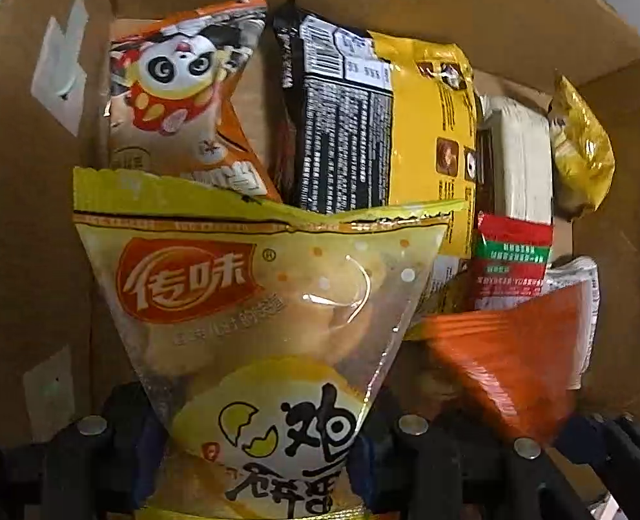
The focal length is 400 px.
Of pixel <192, 378> and the black-and-yellow pack @ <375, 117>, the one with the larger depth is the black-and-yellow pack @ <375, 117>.
Between the pale block @ <517, 163> and the panda packet @ <181, 92>, the more distant from the lens is the pale block.
In camera coordinates, the small yellow pouch @ <582, 150> has a depth of 20.0 centimetres.
The yellow bag @ <265, 324> appears at a camera distance of 7.8 centimetres.
The camera sees pixel <348, 333> at a depth of 8.2 centimetres.
